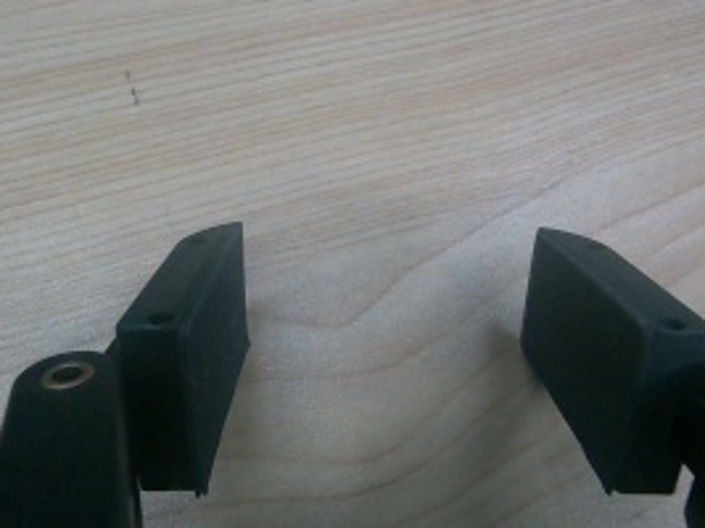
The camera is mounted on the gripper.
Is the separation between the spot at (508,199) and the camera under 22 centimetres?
Yes.
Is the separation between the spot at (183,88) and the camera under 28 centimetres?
Yes.
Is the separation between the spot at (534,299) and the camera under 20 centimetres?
Yes.
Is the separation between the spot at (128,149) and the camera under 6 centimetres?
No.
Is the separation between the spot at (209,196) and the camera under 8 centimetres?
No.
